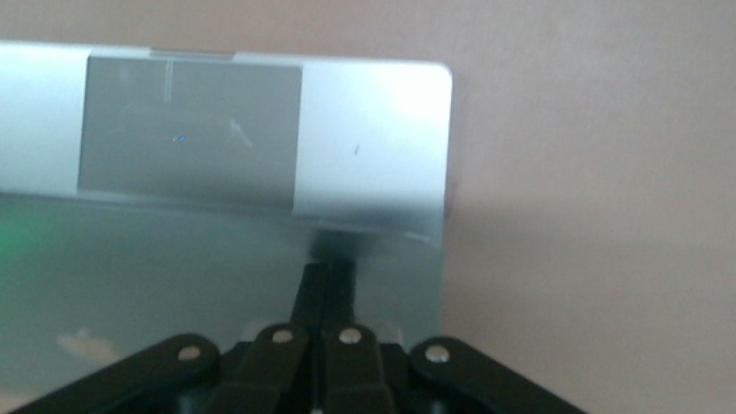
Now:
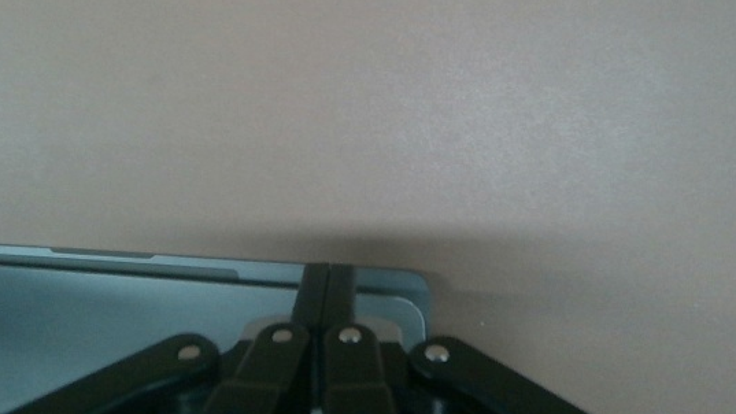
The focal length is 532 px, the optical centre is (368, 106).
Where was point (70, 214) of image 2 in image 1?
[160, 31]
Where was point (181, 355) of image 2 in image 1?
on the gripper
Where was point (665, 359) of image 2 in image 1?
[623, 137]
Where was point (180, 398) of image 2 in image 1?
on the gripper
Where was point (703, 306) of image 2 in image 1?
[655, 99]
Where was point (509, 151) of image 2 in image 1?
out of view
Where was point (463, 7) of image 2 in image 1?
out of view
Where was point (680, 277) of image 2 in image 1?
[640, 78]
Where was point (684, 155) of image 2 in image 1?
out of view
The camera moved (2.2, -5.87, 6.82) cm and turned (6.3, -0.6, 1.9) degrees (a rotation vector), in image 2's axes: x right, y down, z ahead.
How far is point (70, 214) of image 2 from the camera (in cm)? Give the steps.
Match in image 1: (160, 31)
Lens distortion: small
Corrected for the turn = (160, 31) rotated by (-6.3, 0.6, -1.9) degrees = (167, 97)
Disparity in y = 97 − 214 = -117 px
Pixels from centre = 97 − 106 = -9 px
Depth = (focal length × move down − pixels from centre × move ahead) / disparity = (532 × (-5.87) − (-9) × 6.82) / (-117) = (-3122.84 − (-61.38)) / (-117) = -3061.46 / (-117) = 26.2 cm
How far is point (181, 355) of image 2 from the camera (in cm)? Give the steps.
Match in image 1: it moves with the camera, so can't triangulate
Depth ≈ 10.8 cm
